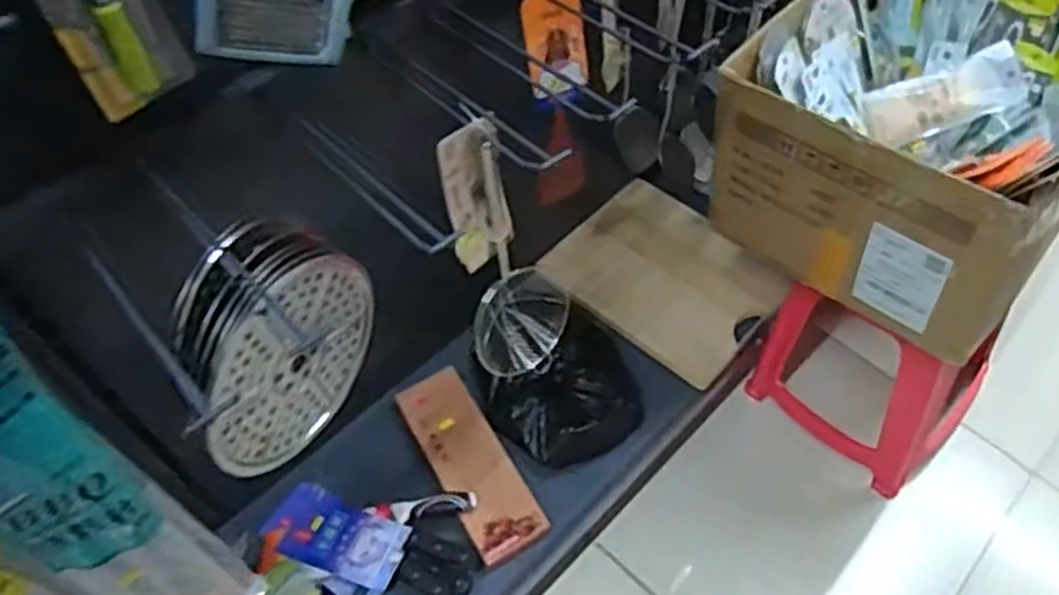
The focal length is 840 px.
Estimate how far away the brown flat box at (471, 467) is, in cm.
133.2
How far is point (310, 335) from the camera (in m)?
0.792
